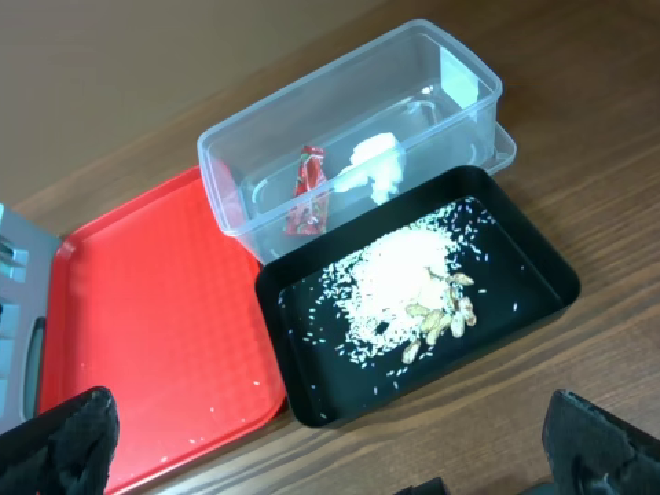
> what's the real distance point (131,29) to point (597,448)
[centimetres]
Somewhere around 78.2 centimetres.
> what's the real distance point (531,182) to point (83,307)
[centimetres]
Somewhere around 57.8 centimetres.
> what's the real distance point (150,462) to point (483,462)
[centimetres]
Somewhere around 31.5 centimetres.
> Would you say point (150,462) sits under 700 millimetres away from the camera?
yep
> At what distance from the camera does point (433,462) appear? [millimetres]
Estimated at 362 millimetres.
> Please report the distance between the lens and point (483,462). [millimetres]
It's 351 millimetres away.
